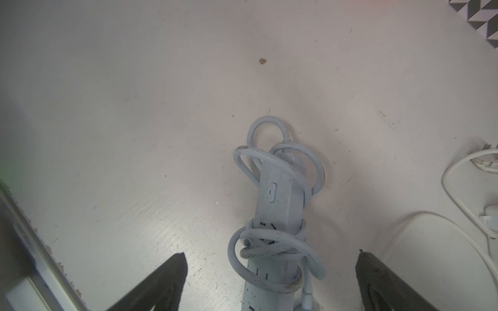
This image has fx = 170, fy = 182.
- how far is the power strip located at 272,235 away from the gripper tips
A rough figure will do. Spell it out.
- Five centimetres.
